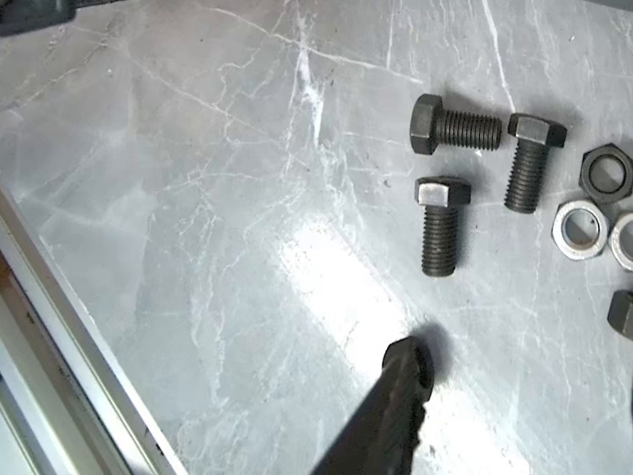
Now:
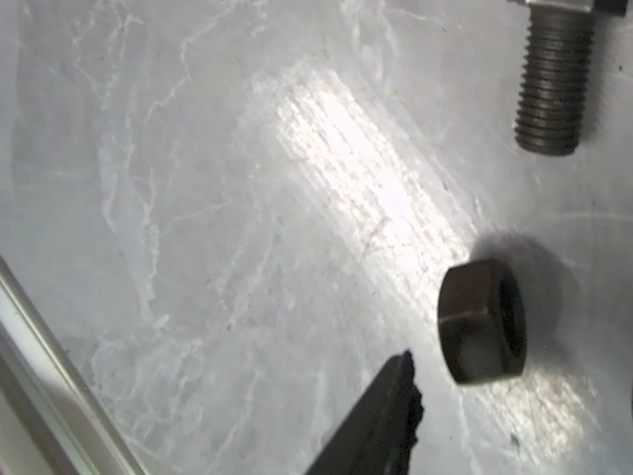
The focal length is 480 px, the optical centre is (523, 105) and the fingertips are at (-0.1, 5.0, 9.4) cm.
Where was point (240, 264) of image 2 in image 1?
[273, 359]
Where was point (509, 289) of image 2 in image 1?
[423, 353]
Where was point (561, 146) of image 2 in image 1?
[445, 271]
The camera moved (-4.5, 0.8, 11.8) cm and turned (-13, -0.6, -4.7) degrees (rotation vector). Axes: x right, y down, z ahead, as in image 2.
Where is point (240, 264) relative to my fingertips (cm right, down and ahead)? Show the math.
Match in image 1: (273, 359)
Lens distortion: small, but non-square pixels can throw off triangulation
Estimated depth ≈ 13.6 cm
Right of the camera ≈ -8.0 cm
Down from the camera ≈ 4.2 cm
Offset = (right, down, depth) − fingertips = (-8.0, 4.2, 13.6) − (-0.1, 5.0, 9.4) = (-7.9, -0.8, 4.2) cm
Between the fingers? no
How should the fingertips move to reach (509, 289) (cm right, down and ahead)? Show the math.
Match in image 1: (423, 353)
Lens distortion: small
Corrected for the turn = (423, 353) rotated by (13, 0.6, 4.7) degrees = (422, 220)
Disparity in x = 422 − 509 = -87 px
Pixels from centre = 422 − 523 = -101 px
Depth = (focal length × move right − pixels from centre × move ahead) / disparity = (480 × (-4.5) − (-101) × 11.8) / (-87) = (-2160 − (-1191.8)) / (-87) = -968.2 / (-87) = 11.1 cm
Right of the camera ≈ -0.3 cm
Down from the camera ≈ 4.0 cm
Offset = (right, down, depth) − fingertips = (-0.3, 4.0, 11.1) − (-0.1, 5.0, 9.4) = (-0.2, -1.0, 1.7) cm
Between the fingers? no
